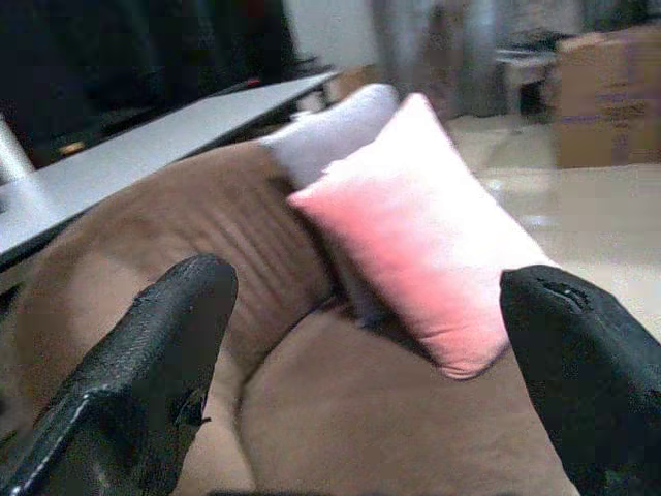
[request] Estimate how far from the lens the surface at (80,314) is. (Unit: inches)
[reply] 21.2 in.
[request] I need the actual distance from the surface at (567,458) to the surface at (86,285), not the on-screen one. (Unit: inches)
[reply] 25.0 in.
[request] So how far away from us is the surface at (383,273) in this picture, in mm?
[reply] 628 mm.
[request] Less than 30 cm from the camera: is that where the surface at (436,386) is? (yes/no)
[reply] No.
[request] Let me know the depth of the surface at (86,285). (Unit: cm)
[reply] 58.3 cm.
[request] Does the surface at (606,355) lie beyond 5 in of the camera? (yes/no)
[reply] No.
